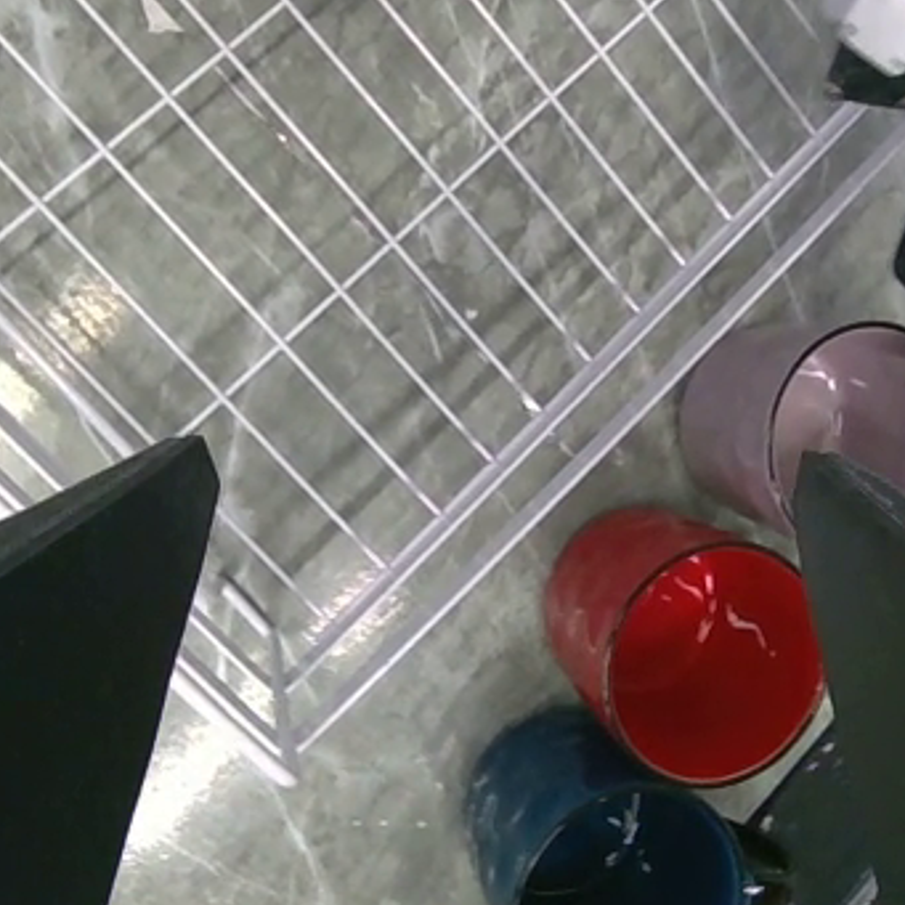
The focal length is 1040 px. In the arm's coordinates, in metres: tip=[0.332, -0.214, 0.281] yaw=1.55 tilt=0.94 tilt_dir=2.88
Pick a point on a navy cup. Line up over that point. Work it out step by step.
Navy cup: pixel (614, 877)
Going straight down, the gripper lands at: (323, 401)
Error right in the image ≈ 0.115 m
Error up in the image ≈ -0.191 m
Image right, in the arm's axes = (cos(yaw), sin(yaw)) = (cos(1.55), sin(1.55)) = (0.021, 1.000)
Image up, in the arm's axes = (-sin(yaw), cos(yaw)) = (-1.000, 0.021)
Move = error right · image right + error up · image up = 0.115 · (0.021, 1.000) + (-0.191) · (-1.000, 0.021) = (0.193, 0.111) m
Target = tip + move = (0.332, -0.214) + (0.193, 0.111) = (0.525, -0.103) m
Distance to move = √(0.193² + 0.111²) = 0.223 m
Already lined up (within 0.02 m)? 0.223 ≥ 0.02, so no
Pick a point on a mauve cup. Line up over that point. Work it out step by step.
Mauve cup: pixel (839, 399)
Going straight down, the gripper lands at: (323, 401)
Error right in the image ≈ 0.228 m
Error up in the image ≈ 0.001 m
Image right, in the arm's axes = (cos(yaw), sin(yaw)) = (cos(1.55), sin(1.55)) = (0.021, 1.000)
Image up, in the arm's axes = (-sin(yaw), cos(yaw)) = (-1.000, 0.021)
Move = error right · image right + error up · image up = 0.228 · (0.021, 1.000) + 0.001 · (-1.000, 0.021) = (0.004, 0.228) m
Target = tip + move = (0.332, -0.214) + (0.004, 0.228) = (0.336, 0.014) m
Distance to move = √(0.004² + 0.228²) = 0.228 m
Already lined up (within 0.02 m)? 0.228 ≥ 0.02, so no
